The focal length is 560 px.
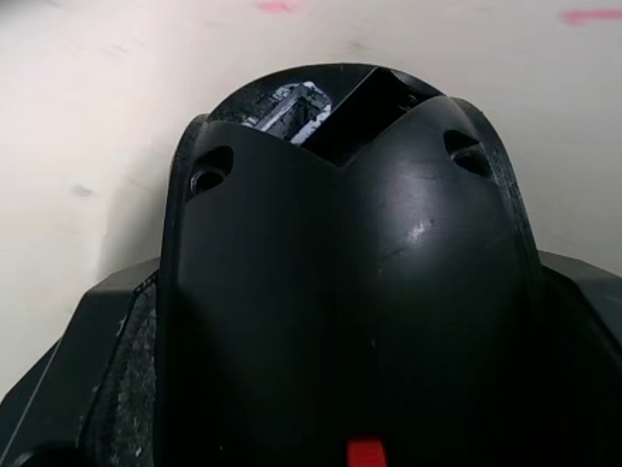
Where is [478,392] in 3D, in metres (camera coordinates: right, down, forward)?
(0.021, 0.020, 0.071)

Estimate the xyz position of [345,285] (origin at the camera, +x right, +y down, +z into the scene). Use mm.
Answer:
(5, 7, 75)

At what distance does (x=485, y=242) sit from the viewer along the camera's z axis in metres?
0.080

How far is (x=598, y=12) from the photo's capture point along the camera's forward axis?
0.143 metres

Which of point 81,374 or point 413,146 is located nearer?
point 81,374

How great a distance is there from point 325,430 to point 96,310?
0.032 meters

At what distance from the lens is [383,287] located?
75 mm

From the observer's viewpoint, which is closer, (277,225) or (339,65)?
(277,225)

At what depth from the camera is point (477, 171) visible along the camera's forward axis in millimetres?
90

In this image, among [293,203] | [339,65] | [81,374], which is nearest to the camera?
[81,374]

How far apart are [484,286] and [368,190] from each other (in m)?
0.021

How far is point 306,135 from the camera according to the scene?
0.091 metres

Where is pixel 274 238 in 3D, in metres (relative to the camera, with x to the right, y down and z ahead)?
(-0.005, 0.001, 0.078)

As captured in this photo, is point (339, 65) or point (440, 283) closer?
point (440, 283)

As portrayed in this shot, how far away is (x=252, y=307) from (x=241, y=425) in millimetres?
15

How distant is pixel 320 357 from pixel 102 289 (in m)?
0.031

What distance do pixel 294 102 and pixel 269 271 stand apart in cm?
3.4

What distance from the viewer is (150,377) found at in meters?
0.071

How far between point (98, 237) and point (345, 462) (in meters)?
0.068

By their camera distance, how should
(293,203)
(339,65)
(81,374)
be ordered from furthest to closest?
(339,65) > (293,203) > (81,374)

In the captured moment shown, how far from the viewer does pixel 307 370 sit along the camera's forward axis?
71 millimetres

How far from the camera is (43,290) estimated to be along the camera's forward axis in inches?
4.05

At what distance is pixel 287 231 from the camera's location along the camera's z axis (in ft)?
0.258
